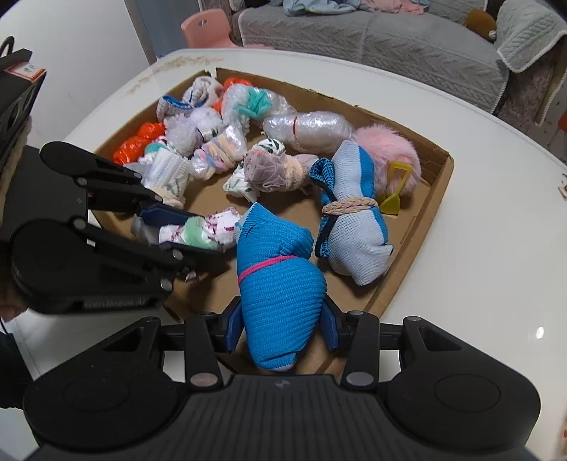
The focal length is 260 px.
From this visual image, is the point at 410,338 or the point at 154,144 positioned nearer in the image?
the point at 410,338

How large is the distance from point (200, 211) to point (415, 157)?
0.561 feet

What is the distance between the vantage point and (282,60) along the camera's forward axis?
1.014ft

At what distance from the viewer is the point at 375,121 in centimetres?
18.7

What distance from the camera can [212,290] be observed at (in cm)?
17.4

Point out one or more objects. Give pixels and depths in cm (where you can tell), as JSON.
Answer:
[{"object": "pink band", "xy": [265, 264]}, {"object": "shallow cardboard box", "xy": [418, 233], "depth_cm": 13.4}, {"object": "grey sofa", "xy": [389, 35], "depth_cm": 52.7}]

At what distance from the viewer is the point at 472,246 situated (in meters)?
0.169

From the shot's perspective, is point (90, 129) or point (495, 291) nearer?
point (495, 291)

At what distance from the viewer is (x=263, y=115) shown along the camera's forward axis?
0.703ft

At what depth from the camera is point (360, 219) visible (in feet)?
0.461

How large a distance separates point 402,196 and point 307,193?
7.3 centimetres

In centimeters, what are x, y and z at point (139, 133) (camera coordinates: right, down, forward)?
(-15.2, -12.0, 22.6)

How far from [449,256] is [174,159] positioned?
0.227 m

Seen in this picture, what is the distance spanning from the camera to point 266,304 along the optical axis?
110mm

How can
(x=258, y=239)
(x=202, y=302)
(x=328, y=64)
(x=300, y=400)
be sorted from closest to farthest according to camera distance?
(x=300, y=400)
(x=258, y=239)
(x=202, y=302)
(x=328, y=64)

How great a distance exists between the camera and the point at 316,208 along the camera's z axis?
0.639 feet

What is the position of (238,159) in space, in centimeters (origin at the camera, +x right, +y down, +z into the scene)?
(-3.8, -7.5, 21.0)
